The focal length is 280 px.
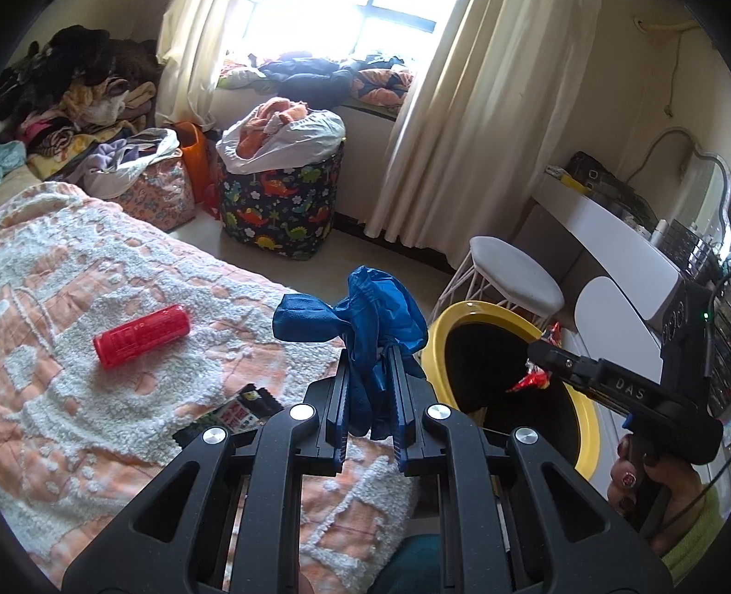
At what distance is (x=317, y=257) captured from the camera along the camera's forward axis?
1247 mm

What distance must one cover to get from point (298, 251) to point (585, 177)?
4.317 ft

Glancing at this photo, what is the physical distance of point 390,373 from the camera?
9.8 centimetres

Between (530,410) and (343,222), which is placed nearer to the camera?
(530,410)

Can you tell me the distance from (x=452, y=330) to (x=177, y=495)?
1.013 feet

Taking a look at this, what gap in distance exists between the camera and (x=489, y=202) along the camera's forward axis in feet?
3.604

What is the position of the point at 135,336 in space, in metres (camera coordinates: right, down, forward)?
(-0.183, 0.032, 0.171)

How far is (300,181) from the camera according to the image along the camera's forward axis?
3.067 feet

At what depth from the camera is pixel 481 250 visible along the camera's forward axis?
76.5cm

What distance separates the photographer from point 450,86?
85.6 centimetres

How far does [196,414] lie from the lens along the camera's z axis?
0.169 m

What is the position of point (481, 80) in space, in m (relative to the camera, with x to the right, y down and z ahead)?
(0.459, -0.855, 0.814)

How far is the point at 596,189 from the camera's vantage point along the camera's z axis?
2.696ft

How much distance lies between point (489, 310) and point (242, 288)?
12.01 inches

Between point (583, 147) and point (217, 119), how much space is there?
75.82 inches

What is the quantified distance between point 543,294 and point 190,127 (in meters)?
1.643

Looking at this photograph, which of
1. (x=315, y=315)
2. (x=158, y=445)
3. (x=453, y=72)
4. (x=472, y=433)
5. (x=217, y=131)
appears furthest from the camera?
(x=217, y=131)

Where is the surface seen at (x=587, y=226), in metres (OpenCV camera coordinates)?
(0.700, -0.217, 0.675)

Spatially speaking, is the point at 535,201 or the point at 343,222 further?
the point at 343,222

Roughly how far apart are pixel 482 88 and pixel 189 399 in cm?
127.9

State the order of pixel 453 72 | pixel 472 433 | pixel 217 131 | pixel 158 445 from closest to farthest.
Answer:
1. pixel 472 433
2. pixel 158 445
3. pixel 453 72
4. pixel 217 131

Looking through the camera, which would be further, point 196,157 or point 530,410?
point 196,157

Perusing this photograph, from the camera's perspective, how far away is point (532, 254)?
1263 millimetres
